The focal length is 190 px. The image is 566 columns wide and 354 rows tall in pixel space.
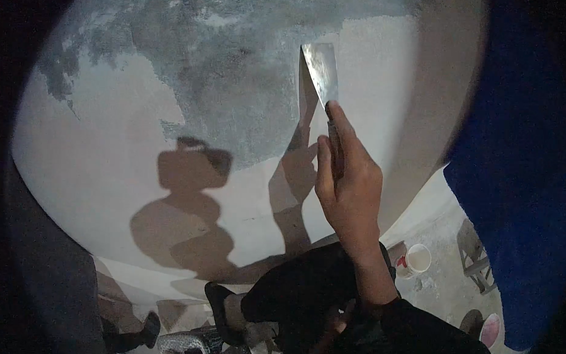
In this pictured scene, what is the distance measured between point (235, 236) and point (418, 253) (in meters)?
1.050

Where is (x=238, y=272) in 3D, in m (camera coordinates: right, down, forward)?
(-0.146, 0.298, 0.526)

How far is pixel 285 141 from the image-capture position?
25.1cm

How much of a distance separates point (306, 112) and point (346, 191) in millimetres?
117

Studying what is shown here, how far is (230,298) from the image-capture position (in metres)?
0.451

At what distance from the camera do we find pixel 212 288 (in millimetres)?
531

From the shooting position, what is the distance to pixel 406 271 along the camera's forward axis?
81.8cm

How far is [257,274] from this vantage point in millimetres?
541

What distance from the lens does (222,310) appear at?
0.440m

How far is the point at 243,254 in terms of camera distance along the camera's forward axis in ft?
1.509

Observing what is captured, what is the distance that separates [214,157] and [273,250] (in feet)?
1.099

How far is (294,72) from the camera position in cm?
18.6

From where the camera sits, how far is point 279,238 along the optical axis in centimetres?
44.0

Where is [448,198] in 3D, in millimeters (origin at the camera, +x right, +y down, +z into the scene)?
(1169, 144, 934)

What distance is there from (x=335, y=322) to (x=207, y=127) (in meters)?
0.510

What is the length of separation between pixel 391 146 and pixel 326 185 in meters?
0.231

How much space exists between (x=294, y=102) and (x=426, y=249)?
1.124 metres

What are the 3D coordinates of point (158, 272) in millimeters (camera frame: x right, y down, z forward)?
(-398, 292, 435)
